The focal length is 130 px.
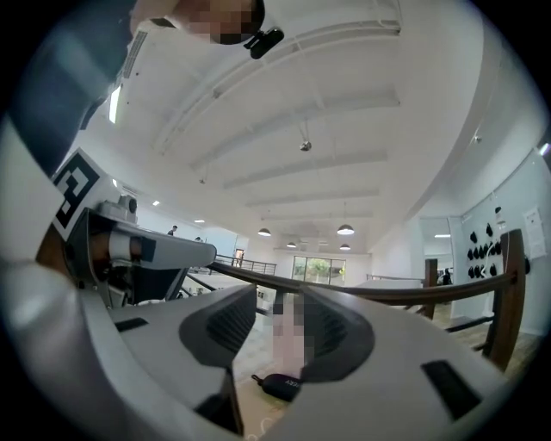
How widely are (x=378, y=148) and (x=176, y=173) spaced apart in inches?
255.16

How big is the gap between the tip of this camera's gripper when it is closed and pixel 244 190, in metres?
5.470

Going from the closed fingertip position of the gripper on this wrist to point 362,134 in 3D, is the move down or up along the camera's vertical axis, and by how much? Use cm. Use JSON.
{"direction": "up", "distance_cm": 198.3}

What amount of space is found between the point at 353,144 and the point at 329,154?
673mm

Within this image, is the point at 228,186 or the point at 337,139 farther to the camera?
the point at 228,186

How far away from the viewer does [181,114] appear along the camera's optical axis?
191.2 cm

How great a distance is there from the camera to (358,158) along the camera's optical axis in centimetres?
289.5

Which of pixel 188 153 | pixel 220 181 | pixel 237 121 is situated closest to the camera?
pixel 237 121

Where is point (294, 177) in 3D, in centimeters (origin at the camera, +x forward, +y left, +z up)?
(407.1, -53.8, 144.3)

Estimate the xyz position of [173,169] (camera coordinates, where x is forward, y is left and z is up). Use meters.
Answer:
(3.791, 3.803, 1.900)

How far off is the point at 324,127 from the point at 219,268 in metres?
3.142

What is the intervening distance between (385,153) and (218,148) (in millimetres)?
4518

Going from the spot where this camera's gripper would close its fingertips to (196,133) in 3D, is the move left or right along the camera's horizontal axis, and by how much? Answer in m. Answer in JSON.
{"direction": "left", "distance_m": 2.082}

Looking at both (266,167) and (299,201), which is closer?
(266,167)

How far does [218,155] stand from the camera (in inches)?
131.70

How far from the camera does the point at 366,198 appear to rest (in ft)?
13.574

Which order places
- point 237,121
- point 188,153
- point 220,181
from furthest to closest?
point 220,181, point 188,153, point 237,121

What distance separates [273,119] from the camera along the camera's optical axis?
2.320 m

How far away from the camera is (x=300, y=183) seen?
4.340 meters

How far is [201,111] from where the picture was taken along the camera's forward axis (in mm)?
1893

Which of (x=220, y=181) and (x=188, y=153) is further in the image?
(x=220, y=181)

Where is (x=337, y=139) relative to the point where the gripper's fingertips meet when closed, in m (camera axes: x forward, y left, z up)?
(2.450, -1.413, 1.966)

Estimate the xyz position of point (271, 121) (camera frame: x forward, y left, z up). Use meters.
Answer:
(2.390, 0.127, 2.146)

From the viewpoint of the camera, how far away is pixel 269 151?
10.759ft

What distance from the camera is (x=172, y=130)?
7.404 ft

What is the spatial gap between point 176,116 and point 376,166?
16.818 feet

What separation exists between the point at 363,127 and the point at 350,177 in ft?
5.486
